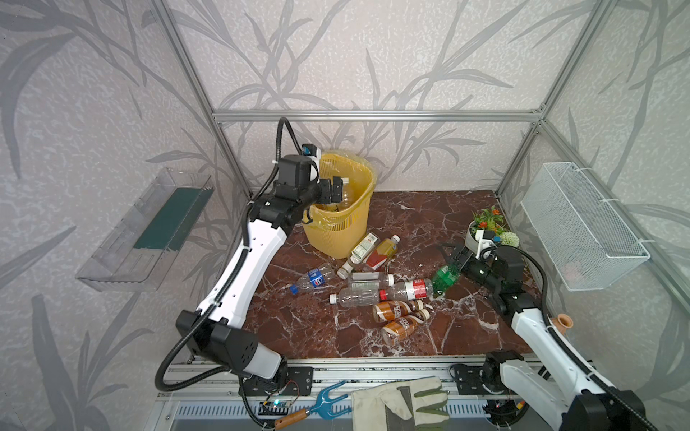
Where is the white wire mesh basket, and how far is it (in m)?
(591, 244), 0.637 m
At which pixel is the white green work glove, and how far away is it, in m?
(407, 403), 0.707 m
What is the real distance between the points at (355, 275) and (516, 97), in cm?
84.9
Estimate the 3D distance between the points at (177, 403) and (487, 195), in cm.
134.3
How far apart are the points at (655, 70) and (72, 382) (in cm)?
142.3
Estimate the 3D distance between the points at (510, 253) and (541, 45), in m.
0.664
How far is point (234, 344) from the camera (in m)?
0.412
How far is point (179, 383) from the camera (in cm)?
42.2
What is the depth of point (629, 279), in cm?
67.4
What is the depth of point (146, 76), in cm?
69.6
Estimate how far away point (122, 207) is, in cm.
62.7
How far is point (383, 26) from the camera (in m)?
0.773
